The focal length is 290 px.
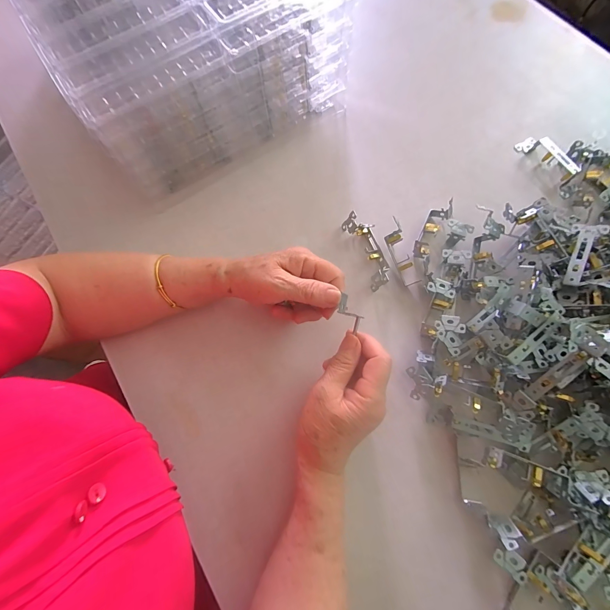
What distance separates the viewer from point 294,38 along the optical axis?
0.356m

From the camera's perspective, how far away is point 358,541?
0.976ft

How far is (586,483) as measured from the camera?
0.280 meters

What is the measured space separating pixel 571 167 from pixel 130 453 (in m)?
0.613

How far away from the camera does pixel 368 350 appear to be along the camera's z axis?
11.33 inches

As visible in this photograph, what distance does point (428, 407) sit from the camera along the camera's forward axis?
335mm

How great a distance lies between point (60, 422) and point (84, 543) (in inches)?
3.16

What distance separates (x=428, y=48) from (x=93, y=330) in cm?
68.5

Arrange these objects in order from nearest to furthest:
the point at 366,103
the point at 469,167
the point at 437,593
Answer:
the point at 437,593
the point at 469,167
the point at 366,103

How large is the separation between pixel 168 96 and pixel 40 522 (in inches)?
14.94

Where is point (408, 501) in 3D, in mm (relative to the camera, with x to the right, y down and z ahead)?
(109, 207, 310)

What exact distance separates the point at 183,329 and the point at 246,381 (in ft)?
0.339

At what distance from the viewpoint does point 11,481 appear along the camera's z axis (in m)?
0.174

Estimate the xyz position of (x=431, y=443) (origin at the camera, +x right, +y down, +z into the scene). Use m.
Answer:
(0.140, 0.153, 0.326)

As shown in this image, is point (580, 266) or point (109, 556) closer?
point (109, 556)

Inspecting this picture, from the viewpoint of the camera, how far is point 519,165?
43.4 cm

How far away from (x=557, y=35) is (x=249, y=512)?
2.864ft

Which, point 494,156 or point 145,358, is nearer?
point 145,358

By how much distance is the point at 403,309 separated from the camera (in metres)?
0.372

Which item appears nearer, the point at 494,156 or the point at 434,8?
the point at 494,156

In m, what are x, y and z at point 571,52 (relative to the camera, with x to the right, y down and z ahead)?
(0.449, -0.427, 0.497)

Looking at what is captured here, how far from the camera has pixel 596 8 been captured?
1.481 metres

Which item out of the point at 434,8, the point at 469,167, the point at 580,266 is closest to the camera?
the point at 580,266
